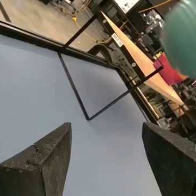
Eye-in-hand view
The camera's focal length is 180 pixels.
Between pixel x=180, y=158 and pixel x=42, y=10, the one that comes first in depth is pixel x=180, y=158.
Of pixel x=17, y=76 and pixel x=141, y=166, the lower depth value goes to pixel x=17, y=76.
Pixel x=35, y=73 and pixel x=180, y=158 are 13.2 inches apart.
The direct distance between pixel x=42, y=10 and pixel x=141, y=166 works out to 124.5 inches.
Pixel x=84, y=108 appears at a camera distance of 16.4 inches.
